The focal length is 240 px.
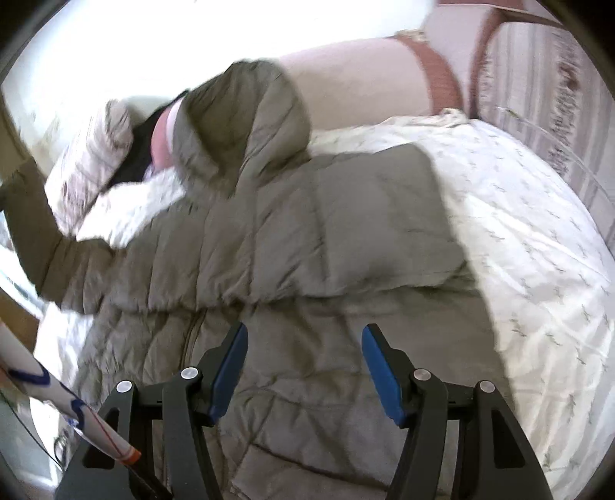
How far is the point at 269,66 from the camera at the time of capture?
318 millimetres

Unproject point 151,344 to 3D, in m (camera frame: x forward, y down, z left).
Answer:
(0.207, 0.086, 0.165)

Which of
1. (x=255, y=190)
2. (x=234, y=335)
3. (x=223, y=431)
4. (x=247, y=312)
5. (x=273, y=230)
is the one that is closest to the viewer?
(x=234, y=335)

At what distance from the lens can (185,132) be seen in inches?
13.36

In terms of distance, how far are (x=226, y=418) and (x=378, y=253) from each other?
173 mm

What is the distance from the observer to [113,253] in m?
0.348

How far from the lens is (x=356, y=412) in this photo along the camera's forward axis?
125mm

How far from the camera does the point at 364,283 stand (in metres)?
0.173

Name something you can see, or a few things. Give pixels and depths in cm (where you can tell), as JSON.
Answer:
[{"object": "grey-olive puffer jacket", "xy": [307, 230], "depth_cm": 21.1}, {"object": "white rolled tube", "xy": [57, 400]}, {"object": "white patterned bedsheet", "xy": [518, 230]}]

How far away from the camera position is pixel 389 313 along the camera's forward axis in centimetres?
16.2

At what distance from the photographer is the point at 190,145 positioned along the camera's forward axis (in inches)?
13.69

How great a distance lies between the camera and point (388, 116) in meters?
0.409

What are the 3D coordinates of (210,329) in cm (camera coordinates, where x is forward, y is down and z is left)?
(20.3, 5.9, 8.8)

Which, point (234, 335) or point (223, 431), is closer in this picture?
point (234, 335)

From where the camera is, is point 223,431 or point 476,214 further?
point 476,214

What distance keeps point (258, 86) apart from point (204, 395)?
19.39 inches

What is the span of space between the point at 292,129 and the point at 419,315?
1.046ft

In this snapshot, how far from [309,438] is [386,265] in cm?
13.5
